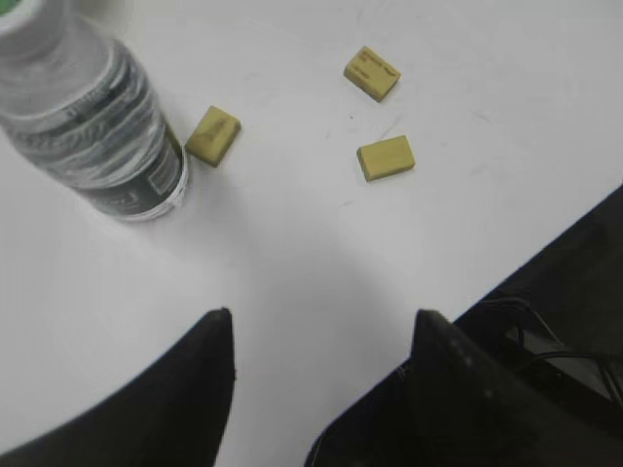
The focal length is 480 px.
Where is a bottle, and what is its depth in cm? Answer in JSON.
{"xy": [81, 114], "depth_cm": 16.4}
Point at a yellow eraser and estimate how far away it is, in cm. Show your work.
Pixel: (368, 72)
Edge pixels: (353, 59), (390, 88)
Size in pixels = sqrt((390 - 353)**2 + (88 - 59)**2) = 47 px
Physical size ~ 3.0 cm
Distance from the camera = focal length * physical size / size in pixels = 480 * 3.0 / 47 = 30.6 cm
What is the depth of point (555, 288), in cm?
106.7
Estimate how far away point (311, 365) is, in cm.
27.5
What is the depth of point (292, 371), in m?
0.27
